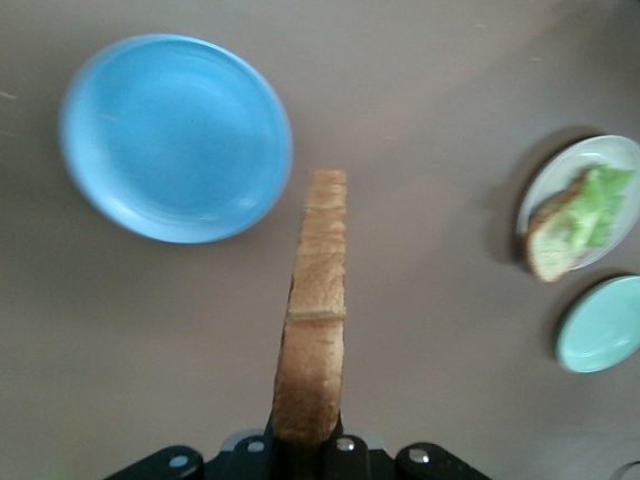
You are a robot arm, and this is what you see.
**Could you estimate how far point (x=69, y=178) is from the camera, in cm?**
43.1 cm, roughly.

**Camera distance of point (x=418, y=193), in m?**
Depth: 0.533 m.

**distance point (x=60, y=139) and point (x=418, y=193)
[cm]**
About 38.5 cm apart.

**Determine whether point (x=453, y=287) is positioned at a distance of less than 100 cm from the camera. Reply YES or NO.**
YES

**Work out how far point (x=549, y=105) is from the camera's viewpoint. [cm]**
Roughly 52.1 cm.

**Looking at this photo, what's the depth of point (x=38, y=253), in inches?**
It's about 18.0 in away.

